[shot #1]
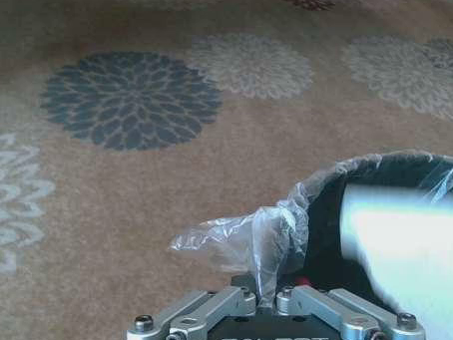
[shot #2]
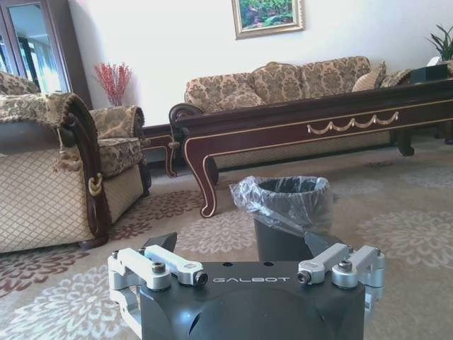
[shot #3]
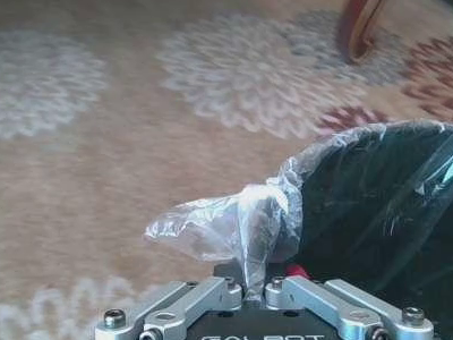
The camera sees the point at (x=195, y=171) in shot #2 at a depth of 137.7 cm.
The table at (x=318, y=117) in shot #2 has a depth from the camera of 135.2 cm.
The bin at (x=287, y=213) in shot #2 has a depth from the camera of 71.7 cm.
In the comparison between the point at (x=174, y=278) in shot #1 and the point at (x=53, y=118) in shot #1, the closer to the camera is the point at (x=174, y=278) in shot #1.
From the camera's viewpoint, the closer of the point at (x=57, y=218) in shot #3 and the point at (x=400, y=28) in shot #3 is the point at (x=57, y=218) in shot #3.
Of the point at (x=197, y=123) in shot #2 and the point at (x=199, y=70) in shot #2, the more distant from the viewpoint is the point at (x=199, y=70) in shot #2.
